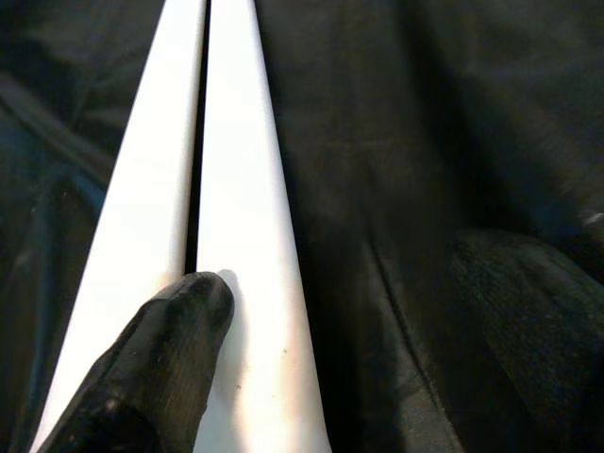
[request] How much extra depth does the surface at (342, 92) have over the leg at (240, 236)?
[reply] 3.3 inches
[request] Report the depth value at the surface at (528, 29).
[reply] 7.7 inches
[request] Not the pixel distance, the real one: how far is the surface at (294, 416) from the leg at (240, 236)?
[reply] 2.4 inches
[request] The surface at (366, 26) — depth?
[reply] 9.7 inches
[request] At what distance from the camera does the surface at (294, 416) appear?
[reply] 3.9 inches
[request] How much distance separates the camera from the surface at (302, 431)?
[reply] 3.8 inches
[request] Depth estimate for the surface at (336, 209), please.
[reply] 6.7 inches
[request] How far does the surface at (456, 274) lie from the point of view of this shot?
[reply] 3.8 inches
